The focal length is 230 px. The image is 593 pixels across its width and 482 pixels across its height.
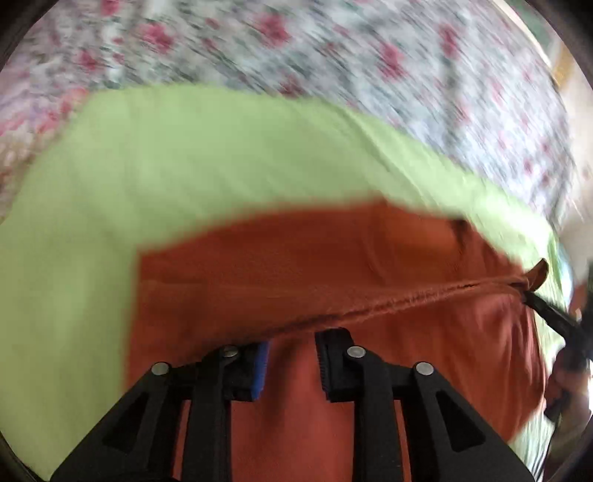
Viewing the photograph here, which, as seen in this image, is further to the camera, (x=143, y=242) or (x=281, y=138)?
(x=281, y=138)

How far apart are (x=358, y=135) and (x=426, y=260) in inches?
6.12

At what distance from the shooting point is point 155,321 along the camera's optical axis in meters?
0.12

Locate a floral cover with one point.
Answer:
[370,55]

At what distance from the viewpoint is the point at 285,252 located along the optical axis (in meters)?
0.16

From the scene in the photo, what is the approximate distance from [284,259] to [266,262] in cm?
1.3

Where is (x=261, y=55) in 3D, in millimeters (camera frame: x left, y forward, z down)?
(35, 185, -216)

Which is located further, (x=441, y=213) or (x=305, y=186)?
(x=441, y=213)

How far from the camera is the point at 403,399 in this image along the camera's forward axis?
0.07 meters

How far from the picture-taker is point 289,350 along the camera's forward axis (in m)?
0.14

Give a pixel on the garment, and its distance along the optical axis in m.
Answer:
(333, 267), 0.170 m

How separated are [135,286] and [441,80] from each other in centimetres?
39.6

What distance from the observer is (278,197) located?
181 mm

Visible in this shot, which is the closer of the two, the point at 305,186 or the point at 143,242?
the point at 143,242

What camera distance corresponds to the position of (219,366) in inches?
2.78

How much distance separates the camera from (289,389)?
0.404 feet

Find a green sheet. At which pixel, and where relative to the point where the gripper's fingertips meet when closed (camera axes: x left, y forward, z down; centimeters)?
[166,156], offset (11.1, 3.8, -11.8)

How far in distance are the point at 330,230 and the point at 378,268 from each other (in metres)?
0.05

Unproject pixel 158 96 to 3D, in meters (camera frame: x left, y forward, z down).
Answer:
(0.154, 0.185, -0.177)

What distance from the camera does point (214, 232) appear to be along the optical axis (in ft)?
0.51
